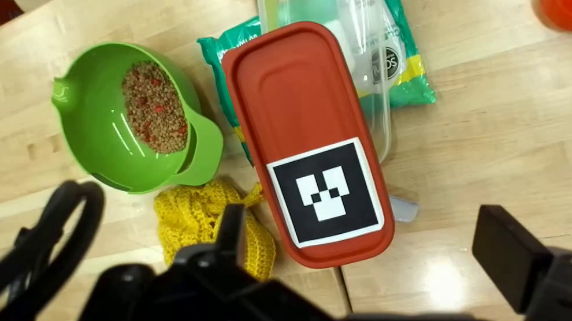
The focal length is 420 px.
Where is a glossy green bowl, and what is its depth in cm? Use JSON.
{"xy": [97, 124], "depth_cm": 58.5}
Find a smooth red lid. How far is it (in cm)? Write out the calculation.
Location: (300, 96)
Edge pixels: (271, 31), (351, 262)
Span in the image = √((351 - 271)² + (262 - 31)²) = 244 px
Real span ≈ 23.5 cm
Distance from the camera = focal length × real span / span in the image = 420 × 23.5 / 244 = 40.5 cm
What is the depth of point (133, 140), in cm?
60.8
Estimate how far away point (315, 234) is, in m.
0.43
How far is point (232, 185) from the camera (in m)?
0.59
